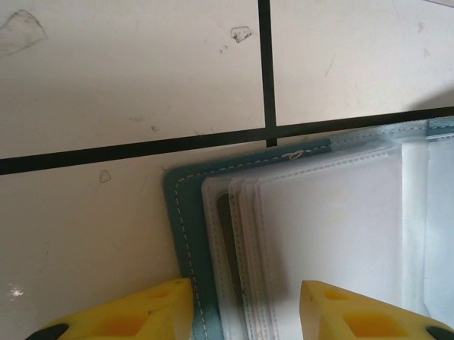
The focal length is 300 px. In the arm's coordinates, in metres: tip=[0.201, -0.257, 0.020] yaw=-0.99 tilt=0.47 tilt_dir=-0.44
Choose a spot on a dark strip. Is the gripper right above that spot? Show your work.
Dark strip: at (14, 165)
Going straight down, the gripper lands at: (246, 293)
Error right in the picture ≈ -0.059 m
Error up in the picture ≈ 0.042 m
Picture right, in the arm's axes = (cos(yaw), sin(yaw)) = (cos(-0.99), sin(-0.99)) = (0.549, -0.836)
Picture up, in the arm's axes = (-sin(yaw), cos(yaw)) = (0.836, 0.549)
Move = error right × picture right + error up × picture up = -0.059 × (0.549, -0.836) + 0.042 × (0.836, 0.549) = (0.003, 0.072) m
Goal = tip + move = (0.201, -0.257) + (0.003, 0.072) = (0.204, -0.185) m
Length of the move = √(0.003² + 0.072²) = 0.072 m
Lined up (within 0.02 m)? 0.072 ≥ 0.02, so no
